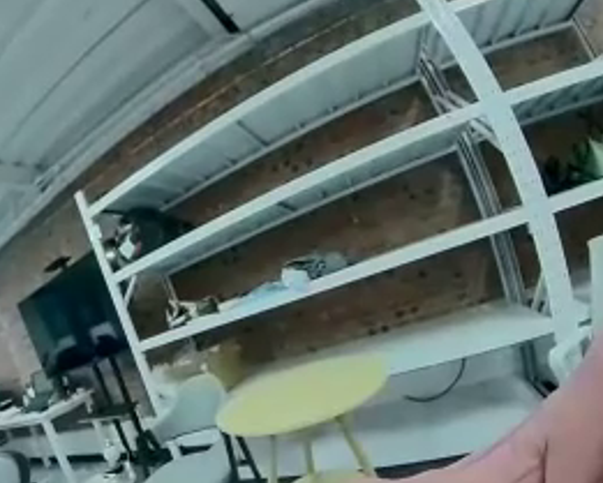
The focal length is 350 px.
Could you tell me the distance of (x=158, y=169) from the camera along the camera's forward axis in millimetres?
1737

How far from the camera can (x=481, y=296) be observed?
2.063 meters

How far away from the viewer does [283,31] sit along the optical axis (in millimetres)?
2290

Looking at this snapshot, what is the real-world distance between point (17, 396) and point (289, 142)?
3967 mm

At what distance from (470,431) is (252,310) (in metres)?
1.174

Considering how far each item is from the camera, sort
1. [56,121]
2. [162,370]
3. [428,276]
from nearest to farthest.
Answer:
[162,370] → [428,276] → [56,121]

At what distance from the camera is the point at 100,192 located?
2582 millimetres

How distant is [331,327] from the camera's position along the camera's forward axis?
221.9 cm

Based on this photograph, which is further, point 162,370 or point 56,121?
point 56,121

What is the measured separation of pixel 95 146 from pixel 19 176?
2.861 feet

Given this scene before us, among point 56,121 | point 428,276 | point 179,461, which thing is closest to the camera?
point 179,461

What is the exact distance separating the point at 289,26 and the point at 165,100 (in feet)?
3.163

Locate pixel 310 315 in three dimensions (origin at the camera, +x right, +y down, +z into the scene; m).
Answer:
(0.069, 0.454, 2.245)

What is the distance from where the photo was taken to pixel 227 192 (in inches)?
92.75

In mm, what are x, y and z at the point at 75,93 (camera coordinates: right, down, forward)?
(-1543, -1210, 2257)

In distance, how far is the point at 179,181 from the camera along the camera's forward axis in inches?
81.94

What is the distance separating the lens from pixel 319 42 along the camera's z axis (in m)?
2.244

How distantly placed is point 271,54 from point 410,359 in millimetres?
1954

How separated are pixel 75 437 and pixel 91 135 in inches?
118.81

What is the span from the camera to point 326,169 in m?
1.565

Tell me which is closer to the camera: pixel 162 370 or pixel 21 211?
pixel 162 370

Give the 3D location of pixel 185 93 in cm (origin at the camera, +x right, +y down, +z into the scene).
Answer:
(-73.7, -107.5, 242.3)
